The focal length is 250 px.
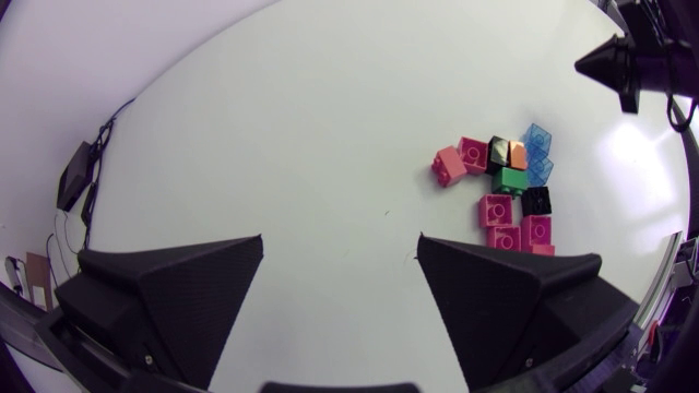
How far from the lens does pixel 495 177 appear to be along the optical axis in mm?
228

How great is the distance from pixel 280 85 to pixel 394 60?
0.554 feet

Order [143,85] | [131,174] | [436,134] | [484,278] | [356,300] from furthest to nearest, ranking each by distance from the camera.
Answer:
[143,85] → [131,174] → [436,134] → [356,300] → [484,278]

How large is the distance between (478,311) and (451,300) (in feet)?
0.06

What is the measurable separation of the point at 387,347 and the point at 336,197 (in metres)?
0.17

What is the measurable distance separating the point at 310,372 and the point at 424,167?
0.26 m

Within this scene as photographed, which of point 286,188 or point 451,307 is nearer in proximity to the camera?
point 451,307

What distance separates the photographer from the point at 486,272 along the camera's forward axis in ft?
0.20

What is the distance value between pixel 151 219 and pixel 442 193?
1.389 feet

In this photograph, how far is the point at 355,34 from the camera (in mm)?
349

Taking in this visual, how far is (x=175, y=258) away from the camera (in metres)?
0.05

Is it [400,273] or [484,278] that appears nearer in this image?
[484,278]

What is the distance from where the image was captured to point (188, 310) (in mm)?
52

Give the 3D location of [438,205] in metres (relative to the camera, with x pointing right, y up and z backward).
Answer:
(0.104, -0.029, -0.241)

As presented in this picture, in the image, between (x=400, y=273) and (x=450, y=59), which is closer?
(x=400, y=273)

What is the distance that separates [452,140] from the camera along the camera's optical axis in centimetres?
26.1

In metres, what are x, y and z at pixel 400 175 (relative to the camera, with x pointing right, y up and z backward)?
(0.067, 0.003, -0.261)

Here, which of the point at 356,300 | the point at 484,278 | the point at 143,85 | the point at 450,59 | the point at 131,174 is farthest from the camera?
the point at 143,85

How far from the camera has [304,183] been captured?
11.02 inches

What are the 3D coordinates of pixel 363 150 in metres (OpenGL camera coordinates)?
(0.029, 0.031, -0.279)

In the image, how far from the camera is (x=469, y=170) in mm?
237

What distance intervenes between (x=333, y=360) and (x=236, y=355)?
0.12 metres

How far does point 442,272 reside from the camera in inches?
3.44
